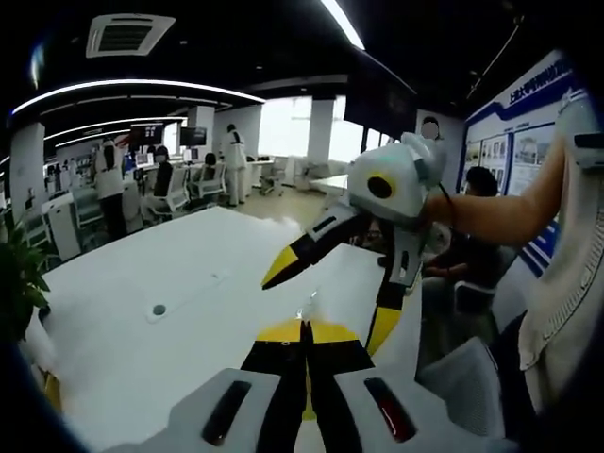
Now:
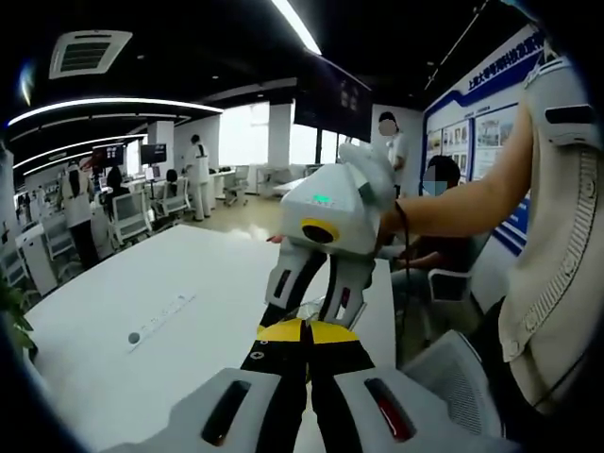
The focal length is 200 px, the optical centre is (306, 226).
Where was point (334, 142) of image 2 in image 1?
[377, 141]
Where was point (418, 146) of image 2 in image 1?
[457, 156]
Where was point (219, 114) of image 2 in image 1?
[261, 104]
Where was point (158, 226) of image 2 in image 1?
[191, 206]
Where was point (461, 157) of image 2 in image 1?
[497, 171]
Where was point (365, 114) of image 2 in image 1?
[410, 117]
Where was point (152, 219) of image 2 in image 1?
[186, 199]
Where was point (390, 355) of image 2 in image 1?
[411, 356]
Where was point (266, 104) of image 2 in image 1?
[309, 98]
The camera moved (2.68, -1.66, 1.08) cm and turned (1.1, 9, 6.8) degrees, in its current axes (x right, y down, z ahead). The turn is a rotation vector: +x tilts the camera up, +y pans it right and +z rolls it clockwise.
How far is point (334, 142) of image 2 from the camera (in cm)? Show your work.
In image 1: (377, 141)
Lens distortion: too large to triangulate
Estimated depth ≈ 441.3 cm
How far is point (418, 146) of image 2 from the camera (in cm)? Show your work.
In image 1: (457, 156)
Lens distortion: too large to triangulate
Estimated depth ≈ 367.1 cm
